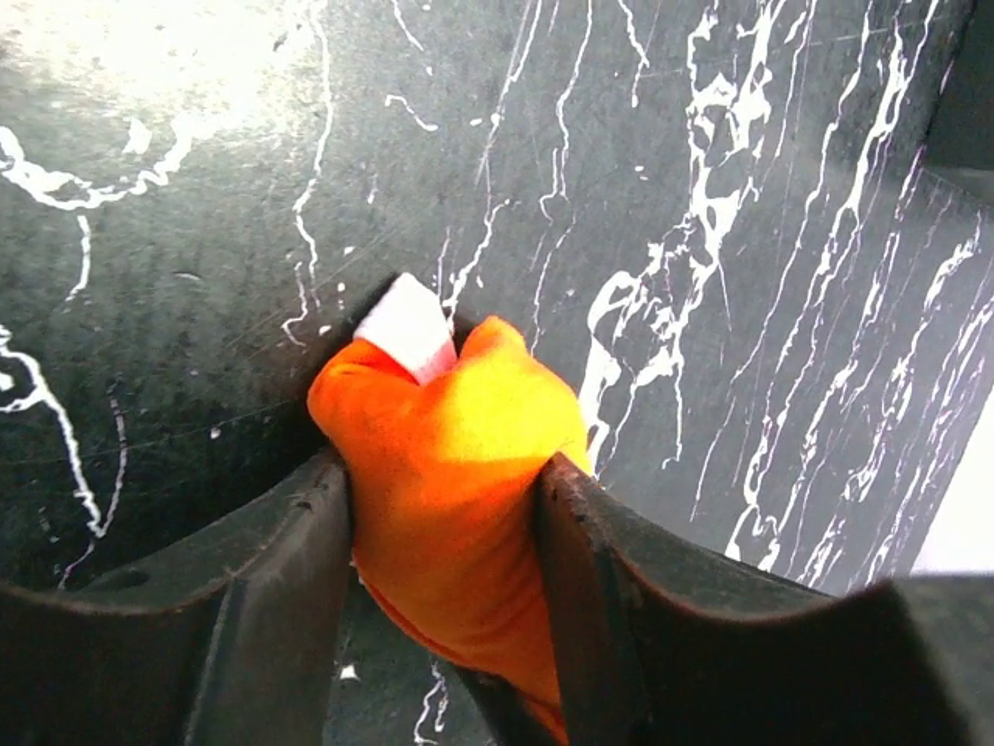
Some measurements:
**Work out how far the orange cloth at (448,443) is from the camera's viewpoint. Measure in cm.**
~12.6 centimetres

